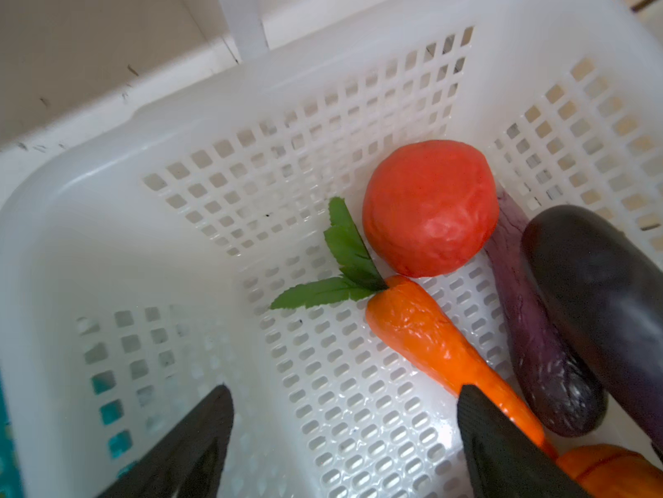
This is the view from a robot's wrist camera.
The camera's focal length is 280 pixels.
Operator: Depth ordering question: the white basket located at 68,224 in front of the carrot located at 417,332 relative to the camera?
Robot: Yes.
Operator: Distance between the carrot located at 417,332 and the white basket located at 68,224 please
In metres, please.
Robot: 0.160 m.
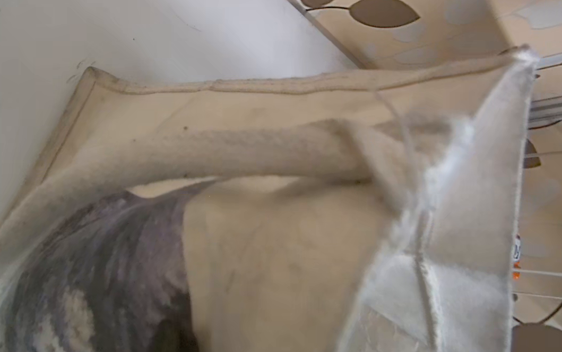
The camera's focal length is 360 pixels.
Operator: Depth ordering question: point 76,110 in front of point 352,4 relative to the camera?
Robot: Yes.
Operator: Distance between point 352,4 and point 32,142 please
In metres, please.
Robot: 0.534 m.
